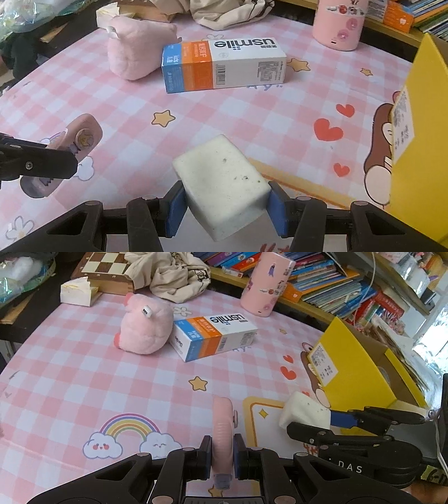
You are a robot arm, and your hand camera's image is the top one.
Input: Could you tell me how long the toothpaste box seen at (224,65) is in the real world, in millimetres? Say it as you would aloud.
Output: one hundred forty-four millimetres
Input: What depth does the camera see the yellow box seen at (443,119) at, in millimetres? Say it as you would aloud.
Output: one hundred forty-one millimetres
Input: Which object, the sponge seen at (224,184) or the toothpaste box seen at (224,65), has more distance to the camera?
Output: the toothpaste box
